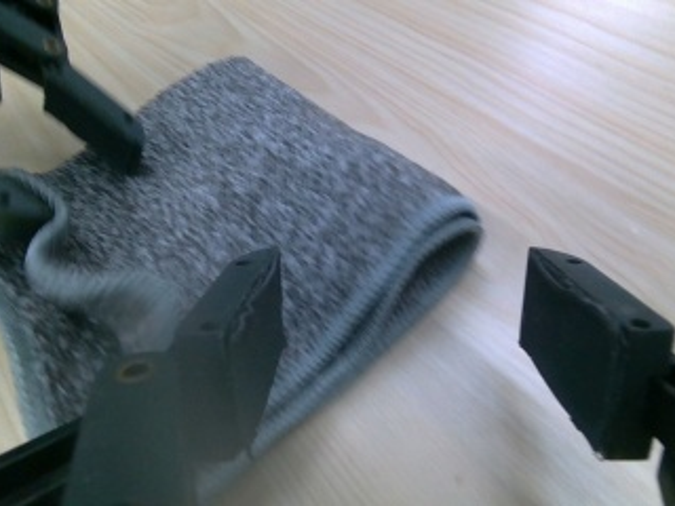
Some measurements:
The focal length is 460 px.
The estimated depth of the spot at (226, 184) from the camera is 16 cm.
The spot at (652, 355) has a depth from the camera of 6 cm.
The distance from the spot at (353, 281) to the spot at (58, 76) is 13 cm.
The real-world distance between the spot at (481, 298) and the spot at (652, 355) is approximately 9 cm.
From where the picture was taken, the spot at (290, 258) is about 14 cm away.
